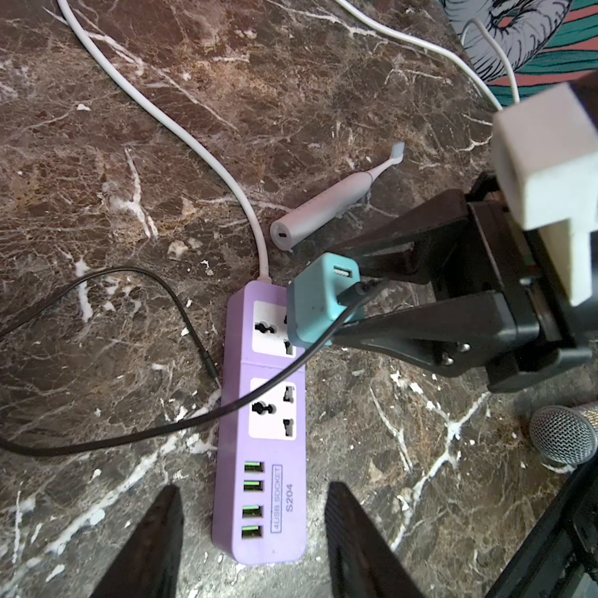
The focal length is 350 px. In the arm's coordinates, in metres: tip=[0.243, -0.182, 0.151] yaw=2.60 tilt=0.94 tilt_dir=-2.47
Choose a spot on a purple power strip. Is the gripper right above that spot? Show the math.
Purple power strip: pixel (266, 410)
Where the gripper would land: (152, 475)
Error right in the picture ≈ 0.060 m
Error up in the picture ≈ 0.035 m
Picture right, in the arm's axes = (cos(yaw), sin(yaw)) = (cos(2.60), sin(2.60)) = (-0.857, 0.516)
Picture up, in the arm's axes = (-sin(yaw), cos(yaw)) = (-0.516, -0.857)
Move = error right · picture right + error up · picture up = 0.060 · (-0.857, 0.516) + 0.035 · (-0.516, -0.857) = (-0.069, 0.001) m
Goal = tip + move = (0.243, -0.182) + (-0.069, 0.001) = (0.174, -0.181) m
Length of the move = √((-0.069)² + 0.001²) = 0.069 m
Lined up (within 0.02 m)? 0.069 ≥ 0.02, so no
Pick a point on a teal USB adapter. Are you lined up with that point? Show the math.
Teal USB adapter: pixel (319, 301)
Where the gripper would land: (152, 475)
Error right in the picture ≈ 0.063 m
Error up in the picture ≈ 0.083 m
Picture right, in the arm's axes = (cos(yaw), sin(yaw)) = (cos(2.60), sin(2.60)) = (-0.857, 0.516)
Picture up, in the arm's axes = (-sin(yaw), cos(yaw)) = (-0.516, -0.857)
Move = error right · picture right + error up · picture up = 0.063 · (-0.857, 0.516) + 0.083 · (-0.516, -0.857) = (-0.097, -0.039) m
Goal = tip + move = (0.243, -0.182) + (-0.097, -0.039) = (0.146, -0.221) m
Length of the move = √((-0.097)² + (-0.039)²) = 0.105 m
Lined up (within 0.02 m)? 0.105 ≥ 0.02, so no
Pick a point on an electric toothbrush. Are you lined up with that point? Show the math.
Electric toothbrush: pixel (330, 200)
Where the gripper would land: (152, 475)
Error right in the picture ≈ 0.131 m
Error up in the picture ≈ 0.209 m
Picture right, in the arm's axes = (cos(yaw), sin(yaw)) = (cos(2.60), sin(2.60)) = (-0.857, 0.516)
Picture up, in the arm's axes = (-sin(yaw), cos(yaw)) = (-0.516, -0.857)
Move = error right · picture right + error up · picture up = 0.131 · (-0.857, 0.516) + 0.209 · (-0.516, -0.857) = (-0.220, -0.112) m
Goal = tip + move = (0.243, -0.182) + (-0.220, -0.112) = (0.023, -0.294) m
Length of the move = √((-0.220)² + (-0.112)²) = 0.247 m
Lined up (within 0.02 m)? 0.247 ≥ 0.02, so no
